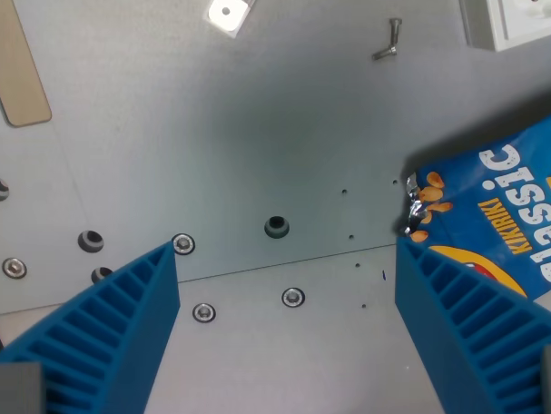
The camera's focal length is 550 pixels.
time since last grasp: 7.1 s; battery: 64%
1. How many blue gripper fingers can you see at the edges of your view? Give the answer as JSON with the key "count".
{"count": 2}
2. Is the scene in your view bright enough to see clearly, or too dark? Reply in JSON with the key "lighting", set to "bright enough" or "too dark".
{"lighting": "bright enough"}
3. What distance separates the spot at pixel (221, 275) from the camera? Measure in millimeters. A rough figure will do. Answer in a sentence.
The spot at pixel (221, 275) sits 415 mm from the camera.
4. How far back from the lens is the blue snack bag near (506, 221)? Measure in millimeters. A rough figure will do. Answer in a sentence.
From the viewpoint of this photo, the blue snack bag near (506, 221) is 356 mm away.
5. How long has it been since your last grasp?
7.1 s
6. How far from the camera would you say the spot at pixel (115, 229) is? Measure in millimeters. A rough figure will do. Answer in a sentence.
Looking through the camera, the spot at pixel (115, 229) is about 398 mm away.
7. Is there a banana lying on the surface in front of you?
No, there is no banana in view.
